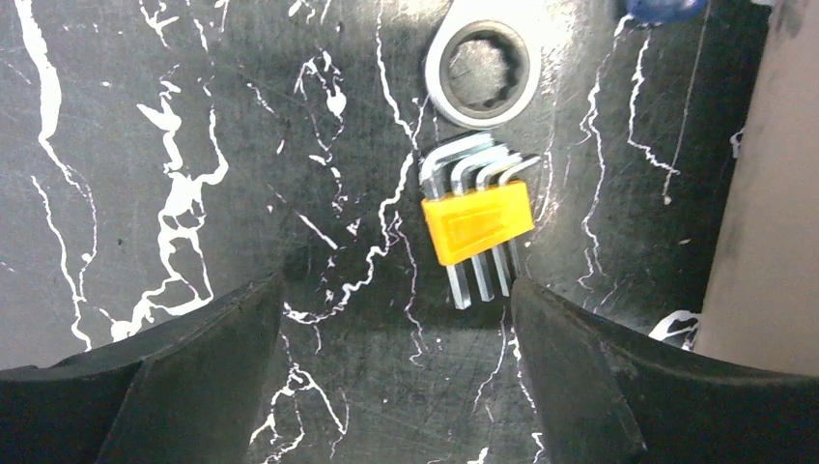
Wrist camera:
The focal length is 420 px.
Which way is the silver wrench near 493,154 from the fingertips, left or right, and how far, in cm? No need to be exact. right: 3 cm
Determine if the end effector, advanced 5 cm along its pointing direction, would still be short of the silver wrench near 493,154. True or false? false
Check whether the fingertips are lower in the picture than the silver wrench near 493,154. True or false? true
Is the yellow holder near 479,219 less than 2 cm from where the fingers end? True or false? false
